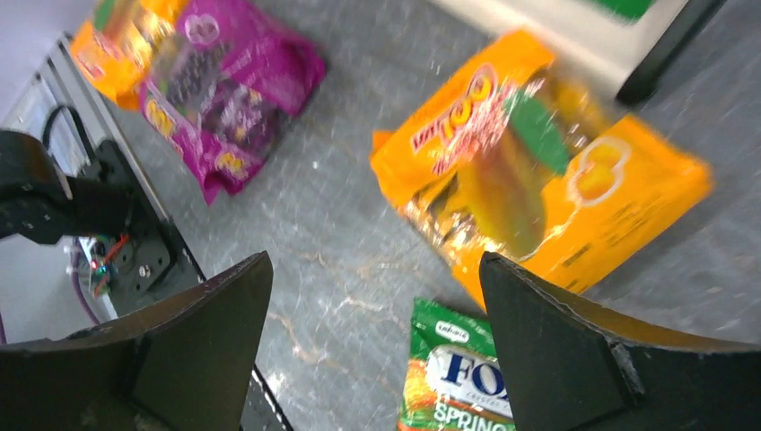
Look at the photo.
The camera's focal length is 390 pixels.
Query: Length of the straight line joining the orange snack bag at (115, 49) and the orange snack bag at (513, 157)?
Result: 15.7 inches
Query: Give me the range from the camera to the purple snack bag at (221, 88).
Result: 12.4 inches
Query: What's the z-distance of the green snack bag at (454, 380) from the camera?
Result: 9.9 inches
